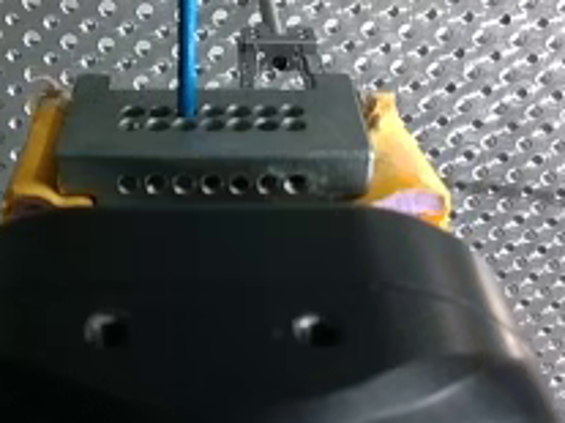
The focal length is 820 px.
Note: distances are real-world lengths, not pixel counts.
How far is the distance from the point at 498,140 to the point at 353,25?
0.11 meters

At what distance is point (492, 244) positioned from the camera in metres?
0.52

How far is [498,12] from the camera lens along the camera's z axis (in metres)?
0.45

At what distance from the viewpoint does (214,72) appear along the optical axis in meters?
0.45

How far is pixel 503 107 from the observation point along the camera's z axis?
0.48 meters

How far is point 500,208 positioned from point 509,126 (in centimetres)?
5.3

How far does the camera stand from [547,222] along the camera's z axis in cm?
52.2

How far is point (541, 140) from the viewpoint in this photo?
0.49m

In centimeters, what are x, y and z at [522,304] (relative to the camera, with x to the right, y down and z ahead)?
(15.3, 5.9, 55.2)

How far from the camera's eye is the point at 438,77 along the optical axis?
18.22 inches

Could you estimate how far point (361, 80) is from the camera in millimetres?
458

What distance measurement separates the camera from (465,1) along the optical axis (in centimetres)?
44.2

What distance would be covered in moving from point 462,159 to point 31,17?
25.8 cm

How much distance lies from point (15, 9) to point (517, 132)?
28.9 centimetres

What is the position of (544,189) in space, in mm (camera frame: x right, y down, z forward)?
(154, -13, 507)

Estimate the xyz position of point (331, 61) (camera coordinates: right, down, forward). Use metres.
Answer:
(0.027, -0.083, 0.453)
